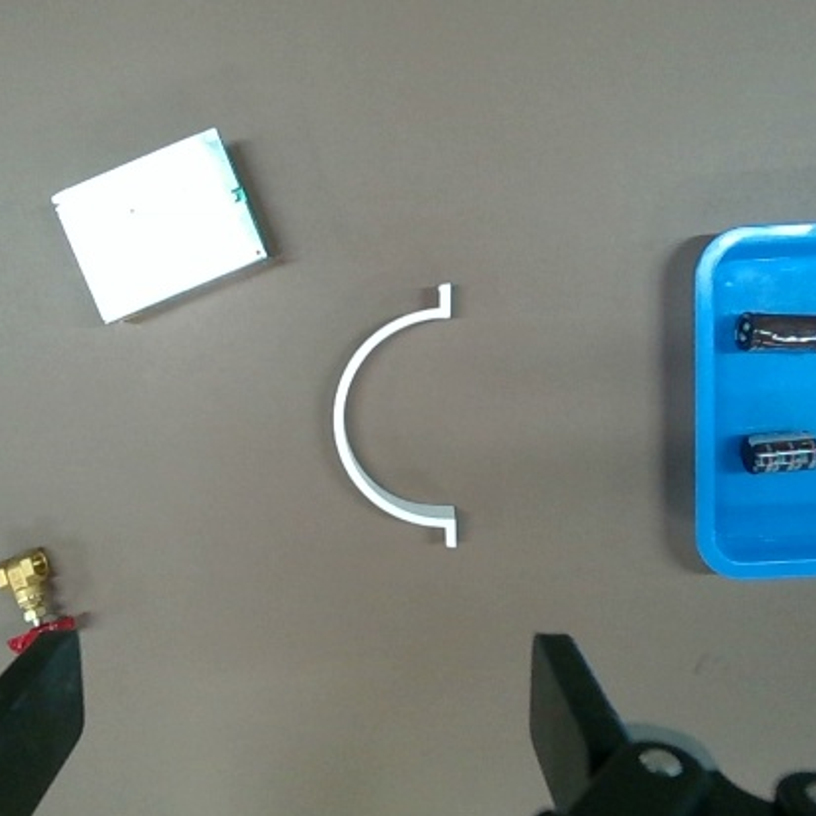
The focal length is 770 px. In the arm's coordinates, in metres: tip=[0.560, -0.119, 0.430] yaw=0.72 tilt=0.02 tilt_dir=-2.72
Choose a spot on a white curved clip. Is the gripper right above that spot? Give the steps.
White curved clip: pixel (441, 516)
Where the gripper would land: (354, 420)
Error right in the image: about 0.066 m
Error up in the image: about -0.073 m
Image right, in the arm's axes = (cos(yaw), sin(yaw)) = (cos(0.72), sin(0.72)) = (0.752, 0.659)
Image up, in the arm's axes = (-sin(yaw), cos(yaw)) = (-0.659, 0.752)
Move = error right * image right + error up * image up = 0.066 * (0.752, 0.659) + (-0.073) * (-0.659, 0.752) = (0.098, -0.011) m
Goal = tip + move = (0.560, -0.119) + (0.098, -0.011) = (0.658, -0.130) m
Length of the move = sqrt(0.098^2 + (-0.011)^2) = 0.099 m
Lined up (within 0.02 m)? 0.099 >= 0.02, so no
